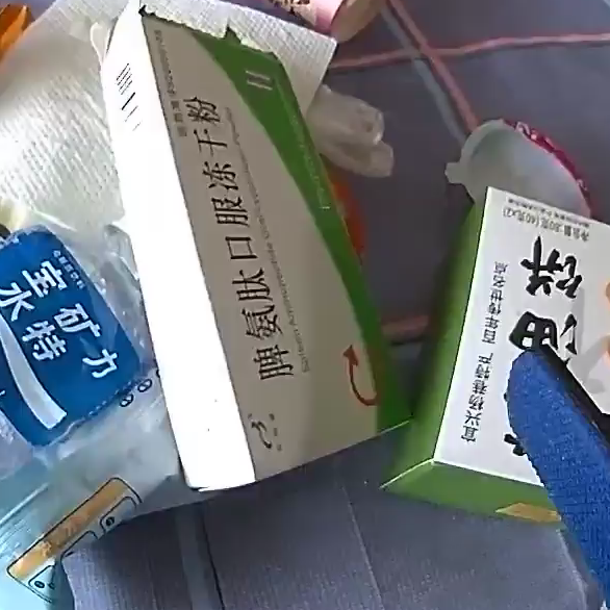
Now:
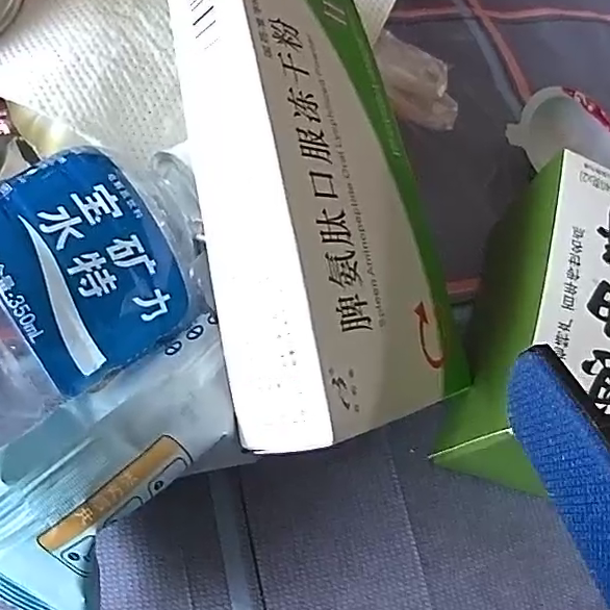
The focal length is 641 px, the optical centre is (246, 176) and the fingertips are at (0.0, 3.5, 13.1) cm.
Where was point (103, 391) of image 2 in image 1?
[70, 441]
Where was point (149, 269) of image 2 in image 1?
[94, 332]
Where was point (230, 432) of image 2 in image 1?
[175, 473]
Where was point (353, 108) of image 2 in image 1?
[275, 171]
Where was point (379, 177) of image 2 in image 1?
[304, 233]
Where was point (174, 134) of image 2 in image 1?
[119, 207]
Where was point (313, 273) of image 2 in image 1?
[230, 329]
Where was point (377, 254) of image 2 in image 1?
[299, 305]
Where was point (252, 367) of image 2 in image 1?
[186, 415]
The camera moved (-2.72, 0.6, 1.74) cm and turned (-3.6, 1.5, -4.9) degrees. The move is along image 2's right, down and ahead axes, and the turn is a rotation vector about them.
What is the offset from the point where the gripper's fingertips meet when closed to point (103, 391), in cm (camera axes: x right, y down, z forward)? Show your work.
Same point in image 1: (70, 441)
Lens distortion: too large to triangulate
Depth by eye ≈ 16.0 cm
Right of the camera ≈ -3.8 cm
Down from the camera ≈ 5.7 cm
From the fingertips = (right, down, depth) - fingertips = (-3.8, 5.7, 16.0) - (0.0, 3.5, 13.1) = (-3.8, 2.2, 2.9) cm
Between the fingers? no
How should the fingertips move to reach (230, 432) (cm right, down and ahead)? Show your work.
Same point in image 1: (175, 473)
Lens distortion: too large to triangulate
Depth by eye ≈ 15.3 cm
Right of the camera ≈ -0.4 cm
Down from the camera ≈ 6.5 cm
From the fingertips = (right, down, depth) - fingertips = (-0.4, 6.5, 15.3) - (0.0, 3.5, 13.1) = (-0.4, 3.0, 2.2) cm
Between the fingers? no
